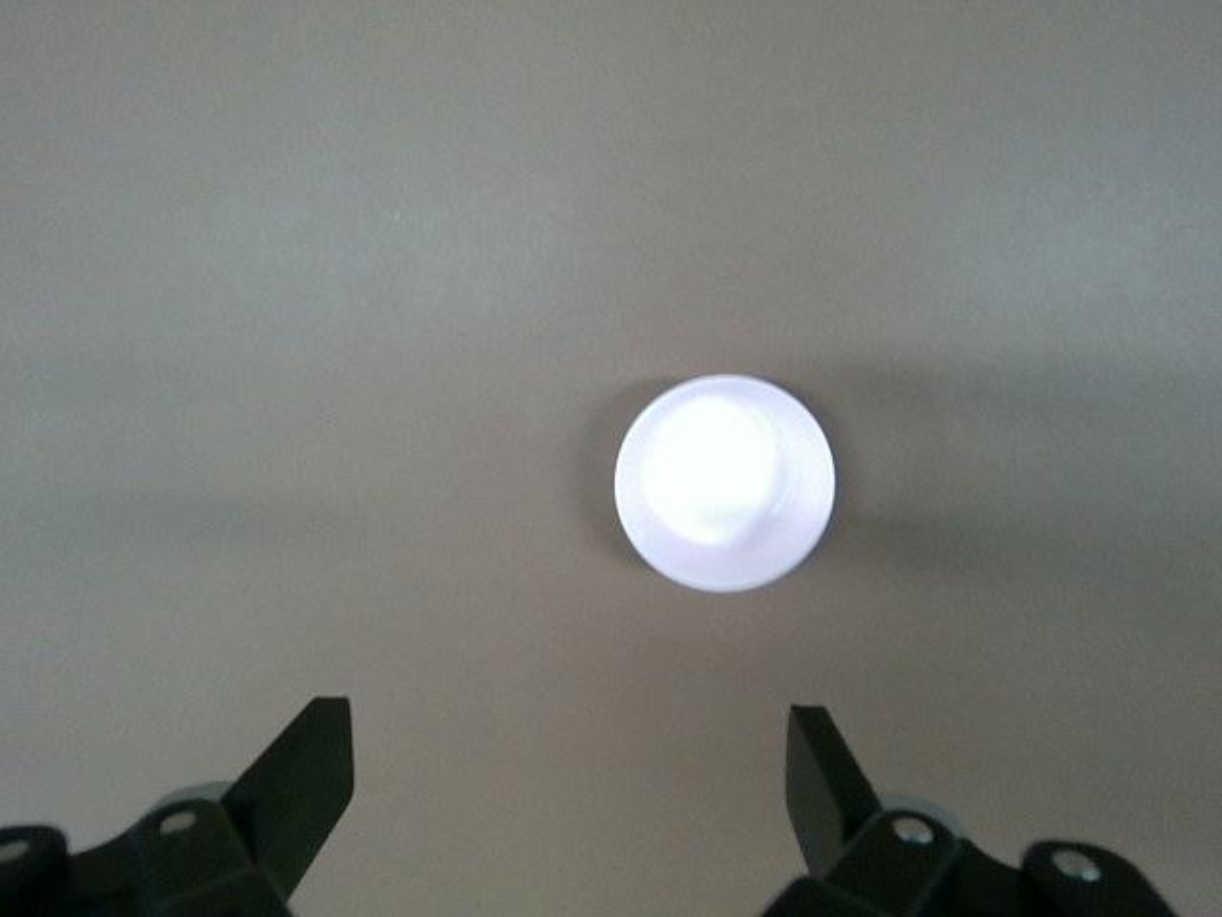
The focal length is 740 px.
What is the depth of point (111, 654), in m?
0.493
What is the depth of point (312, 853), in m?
0.135
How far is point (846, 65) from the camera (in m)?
0.397
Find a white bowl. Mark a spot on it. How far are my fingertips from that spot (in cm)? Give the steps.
Where the fingertips would meet: pixel (570, 746), depth ≈ 16.4 cm
White bowl: pixel (722, 469), depth ≈ 44.1 cm
Ahead = object depth - fingertip depth = 44.1 - 16.4 = 27.7 cm
Right of the fingertips ≈ 7.3 cm
Down from the fingertips ≈ -6.1 cm
Distance = √(ahead² + right² + down²) = √(27.7² + 7.3² + (-6.1)²) = 29.3 cm
